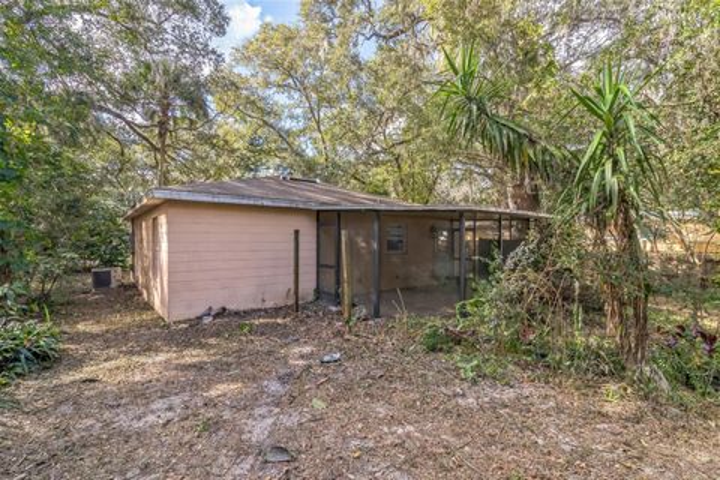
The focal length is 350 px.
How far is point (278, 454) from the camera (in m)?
2.654
